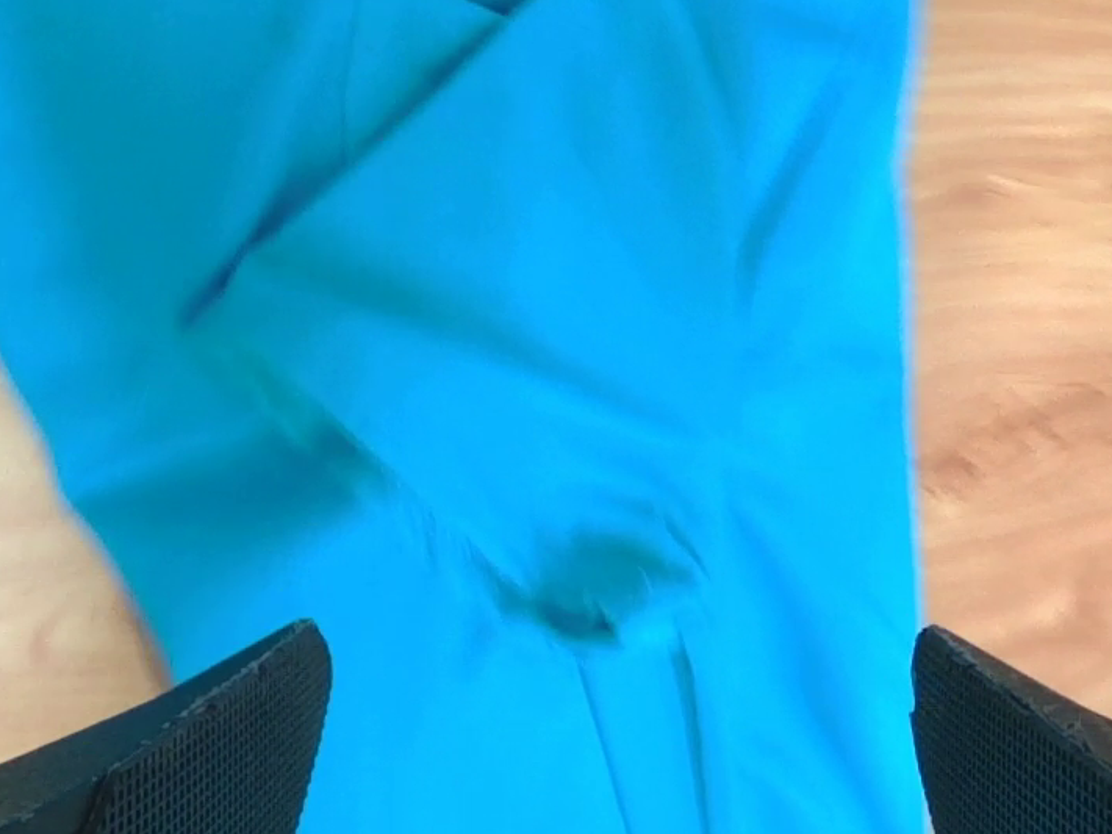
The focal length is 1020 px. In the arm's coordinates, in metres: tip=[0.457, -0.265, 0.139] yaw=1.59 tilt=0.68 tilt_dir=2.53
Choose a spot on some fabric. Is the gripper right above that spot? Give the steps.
Fabric: pixel (416, 212)
Spot straight below the gripper: (409, 438)
Error right in the image ≈ 0.004 m
Error up in the image ≈ 0.055 m
Image right, in the arm's axes = (cos(yaw), sin(yaw)) = (cos(1.59), sin(1.59)) = (-0.019, 1.000)
Image up, in the arm's axes = (-sin(yaw), cos(yaw)) = (-1.000, -0.019)
Move = error right × image right + error up × image up = 0.004 × (-0.019, 1.000) + 0.055 × (-1.000, -0.019) = (-0.055, 0.003) m
New position = tip + move = (0.457, -0.265) + (-0.055, 0.003) = (0.402, -0.262) m
Distance to move = √((-0.055)² + 0.003²) = 0.055 m
Lined up (within 0.02 m)? 0.055 ≥ 0.02, so no
